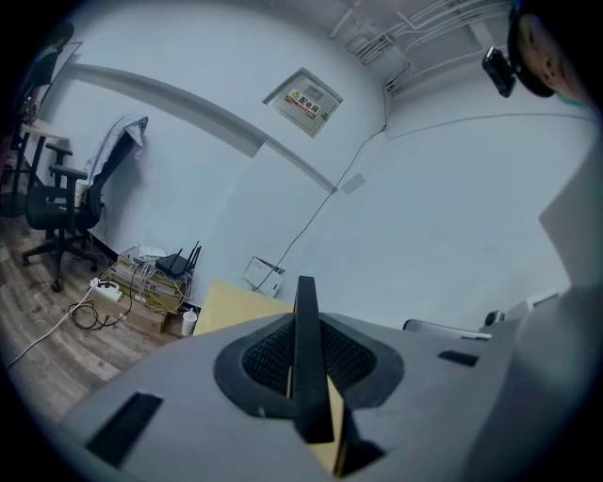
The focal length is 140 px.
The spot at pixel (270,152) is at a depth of 87.7 centimetres.
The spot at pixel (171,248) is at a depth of 82.4 centimetres.
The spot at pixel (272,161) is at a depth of 89.8 centimetres.
